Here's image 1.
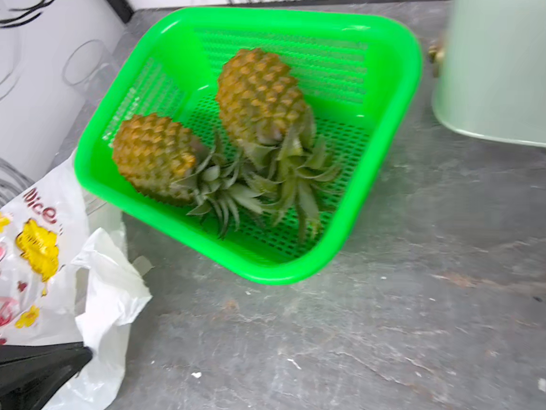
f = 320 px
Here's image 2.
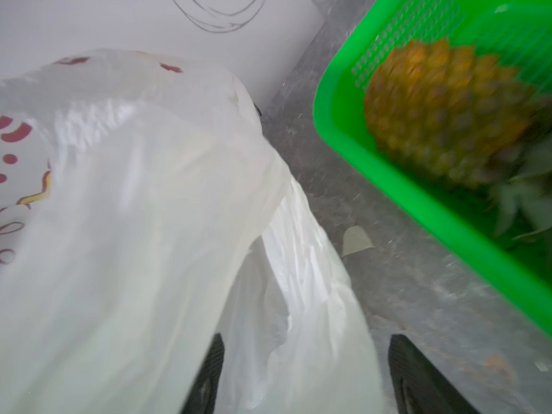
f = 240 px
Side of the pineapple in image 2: right.
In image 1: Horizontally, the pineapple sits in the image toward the left.
